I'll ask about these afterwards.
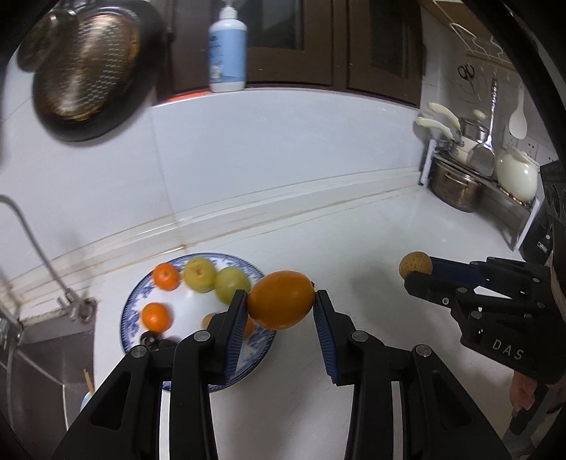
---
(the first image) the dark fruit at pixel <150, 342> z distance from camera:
19 cm
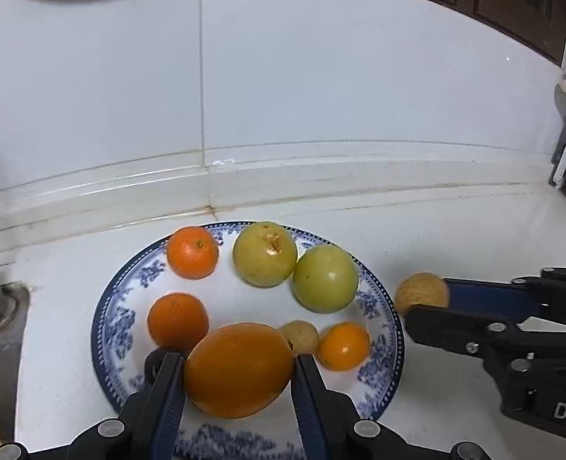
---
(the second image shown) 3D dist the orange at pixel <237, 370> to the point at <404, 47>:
37 cm
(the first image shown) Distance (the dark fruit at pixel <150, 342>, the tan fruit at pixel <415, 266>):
27 cm
